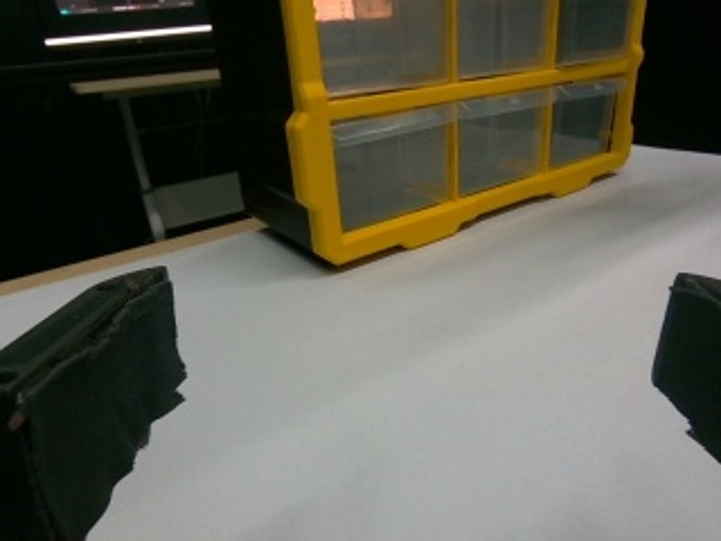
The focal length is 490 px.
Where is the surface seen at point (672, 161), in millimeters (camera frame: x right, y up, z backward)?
(373, 131, -574)

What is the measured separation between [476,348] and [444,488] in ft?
0.314

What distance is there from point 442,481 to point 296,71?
25.0cm

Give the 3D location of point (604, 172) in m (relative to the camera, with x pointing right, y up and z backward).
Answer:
(0.263, 0.106, -0.520)

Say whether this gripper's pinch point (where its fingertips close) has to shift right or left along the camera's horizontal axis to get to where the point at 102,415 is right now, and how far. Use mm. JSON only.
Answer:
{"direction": "left", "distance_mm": 48}

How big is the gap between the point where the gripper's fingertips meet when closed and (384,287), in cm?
22.6

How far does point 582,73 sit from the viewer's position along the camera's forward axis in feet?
1.496

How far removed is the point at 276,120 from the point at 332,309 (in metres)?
0.143

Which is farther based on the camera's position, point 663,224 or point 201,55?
point 201,55

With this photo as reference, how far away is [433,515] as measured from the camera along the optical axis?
174 millimetres

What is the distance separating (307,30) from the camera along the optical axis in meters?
0.302

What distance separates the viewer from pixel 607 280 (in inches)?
12.66

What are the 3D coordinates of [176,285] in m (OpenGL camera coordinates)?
(-0.138, -0.011, -0.369)

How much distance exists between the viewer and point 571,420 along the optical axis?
209 mm

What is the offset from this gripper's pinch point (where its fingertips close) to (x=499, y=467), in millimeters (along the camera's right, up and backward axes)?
(42, -70, -76)

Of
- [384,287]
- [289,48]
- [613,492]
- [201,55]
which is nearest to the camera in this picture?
[613,492]

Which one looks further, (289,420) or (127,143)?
(127,143)

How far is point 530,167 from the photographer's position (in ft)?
1.536

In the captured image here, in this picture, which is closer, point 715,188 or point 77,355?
point 77,355

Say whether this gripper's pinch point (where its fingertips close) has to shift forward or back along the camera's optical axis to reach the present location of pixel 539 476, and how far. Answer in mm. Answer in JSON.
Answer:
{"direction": "forward", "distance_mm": 71}

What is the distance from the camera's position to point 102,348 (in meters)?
0.069

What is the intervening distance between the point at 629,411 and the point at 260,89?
0.310 meters

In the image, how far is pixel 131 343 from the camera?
77mm

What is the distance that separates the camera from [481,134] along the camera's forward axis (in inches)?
16.39

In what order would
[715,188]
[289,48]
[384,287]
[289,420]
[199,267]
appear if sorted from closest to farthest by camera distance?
1. [289,420]
2. [289,48]
3. [384,287]
4. [199,267]
5. [715,188]

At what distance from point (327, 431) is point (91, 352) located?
163mm

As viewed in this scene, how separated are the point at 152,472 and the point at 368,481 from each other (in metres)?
0.090
